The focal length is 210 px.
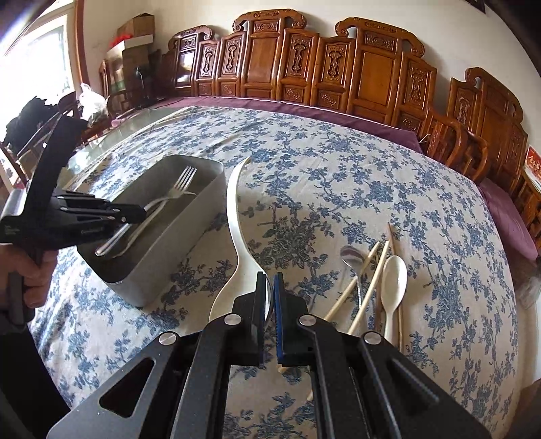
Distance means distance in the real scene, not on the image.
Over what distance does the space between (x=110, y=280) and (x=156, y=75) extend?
1.998 meters

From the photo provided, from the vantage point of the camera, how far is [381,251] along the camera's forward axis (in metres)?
0.237

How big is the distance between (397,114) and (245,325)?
4.084 ft

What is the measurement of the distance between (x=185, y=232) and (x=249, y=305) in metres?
0.153

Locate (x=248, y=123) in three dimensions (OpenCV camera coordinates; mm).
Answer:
(-56, -286, 515)

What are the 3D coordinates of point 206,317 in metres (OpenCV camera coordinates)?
(-0.061, 0.087, 0.184)

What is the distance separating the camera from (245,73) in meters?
1.095

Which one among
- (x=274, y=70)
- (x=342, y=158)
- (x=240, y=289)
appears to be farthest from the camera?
(x=274, y=70)

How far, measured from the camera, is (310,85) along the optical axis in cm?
98.9

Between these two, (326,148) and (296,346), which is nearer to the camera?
(296,346)

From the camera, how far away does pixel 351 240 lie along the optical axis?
0.250m

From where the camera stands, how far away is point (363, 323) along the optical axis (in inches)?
7.02

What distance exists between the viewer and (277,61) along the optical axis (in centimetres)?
98.2

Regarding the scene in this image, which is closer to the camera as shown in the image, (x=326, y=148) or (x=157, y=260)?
(x=157, y=260)

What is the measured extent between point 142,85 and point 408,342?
2012 millimetres

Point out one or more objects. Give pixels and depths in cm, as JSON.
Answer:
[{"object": "big white rice paddle", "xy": [233, 216], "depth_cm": 15.0}, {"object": "metal spoon", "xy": [351, 258], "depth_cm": 22.8}, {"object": "carved wooden chairs", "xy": [372, 67], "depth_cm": 78.1}, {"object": "floral tablecloth", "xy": [338, 162], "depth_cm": 37.7}, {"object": "small white spoon", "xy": [395, 277], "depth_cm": 19.9}]

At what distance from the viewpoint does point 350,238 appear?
25.1 centimetres

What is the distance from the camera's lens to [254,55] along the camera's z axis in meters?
1.005
